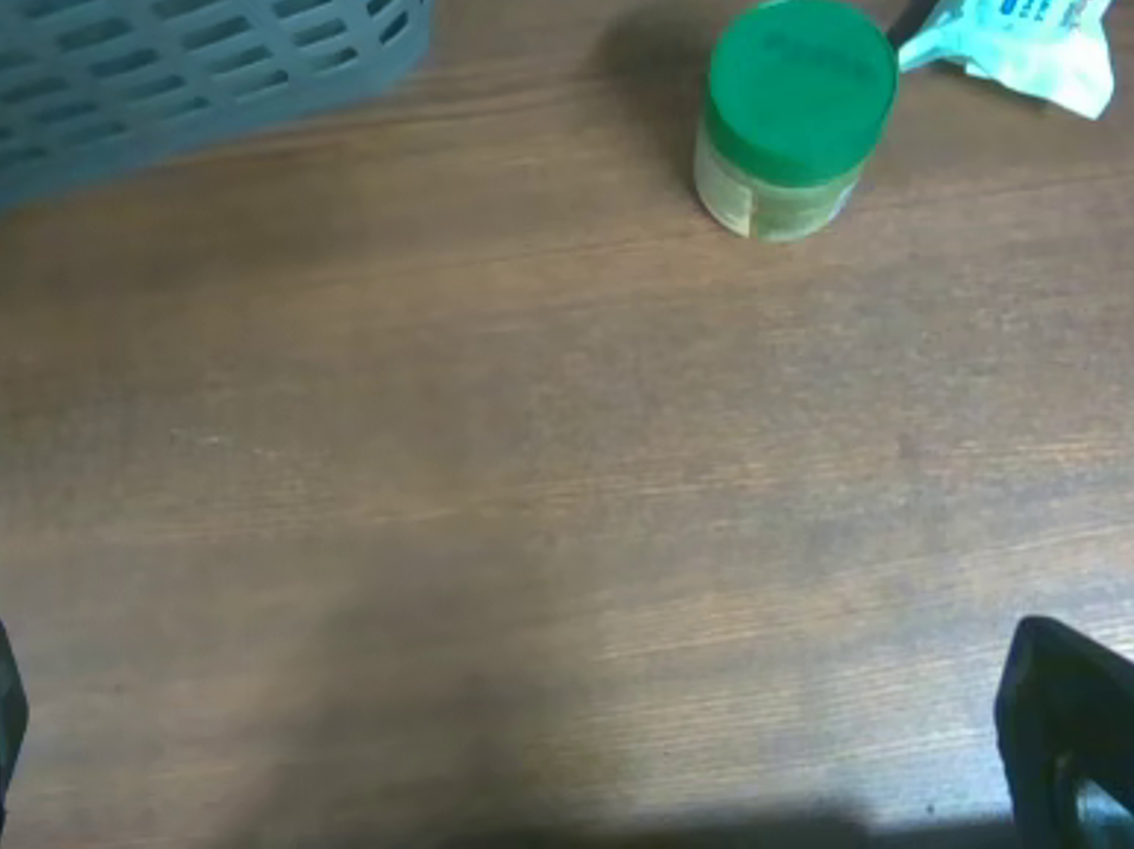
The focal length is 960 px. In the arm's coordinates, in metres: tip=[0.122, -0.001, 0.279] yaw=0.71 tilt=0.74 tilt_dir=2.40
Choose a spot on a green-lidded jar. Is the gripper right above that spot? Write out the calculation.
Green-lidded jar: at (800, 80)
Spot straight below the gripper: (596, 627)
Offset right in the picture ~ 0.078 m
Offset up in the picture ~ 0.186 m
Picture right, in the arm's axes = (cos(yaw), sin(yaw)) = (cos(0.71), sin(0.71)) = (0.758, 0.652)
Picture up, in the arm's axes = (-sin(yaw), cos(yaw)) = (-0.652, 0.758)
Move = offset right * picture right + offset up * picture up = 0.078 * (0.758, 0.652) + 0.186 * (-0.652, 0.758) = (-0.062, 0.192) m
New position = tip + move = (0.122, -0.001) + (-0.062, 0.192) = (0.060, 0.191) m
Length of the move = sqrt((-0.062)**2 + 0.192**2) = 0.202 m
Lined up (within 0.02 m)? 0.202 >= 0.02, so no
